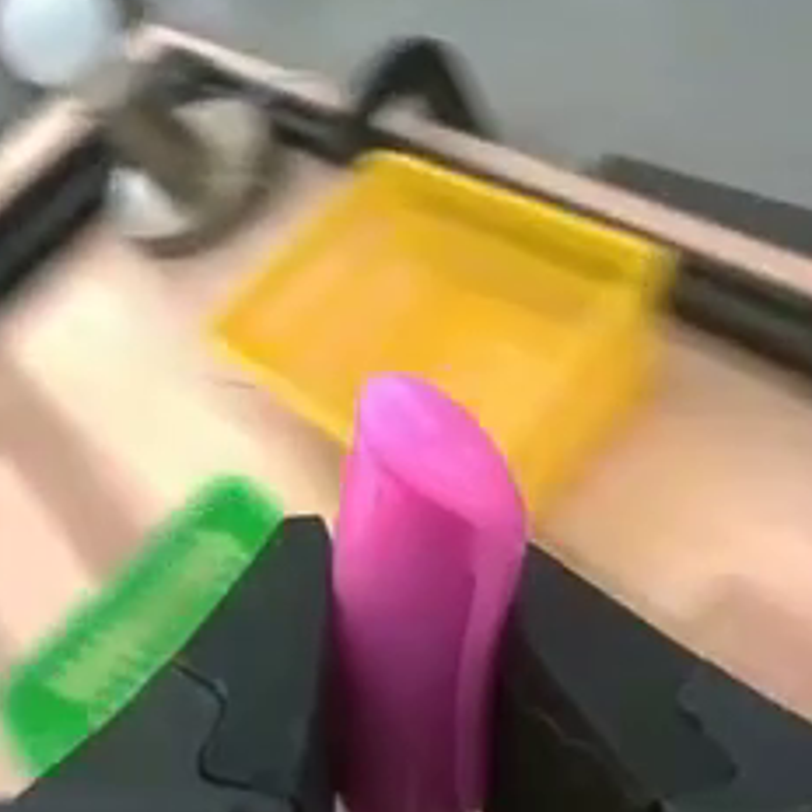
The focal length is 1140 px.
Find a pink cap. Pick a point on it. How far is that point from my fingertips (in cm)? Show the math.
Where the fingertips would meet: at (396, 557), depth ≈ 10.9 cm
Pink cap: at (428, 554), depth ≈ 8.0 cm
Forward = object depth − fingertip depth = 8.0 − 10.9 = -2.9 cm
Right of the fingertips ≈ -0.1 cm
Down from the fingertips ≈ -0.5 cm
Straight-line distance = √(forward² + right² + down²) = √((-2.9)² + (-0.1)² + (-0.5)²) = 2.9 cm
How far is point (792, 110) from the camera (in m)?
1.702
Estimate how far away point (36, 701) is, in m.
0.375
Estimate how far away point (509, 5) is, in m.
2.237
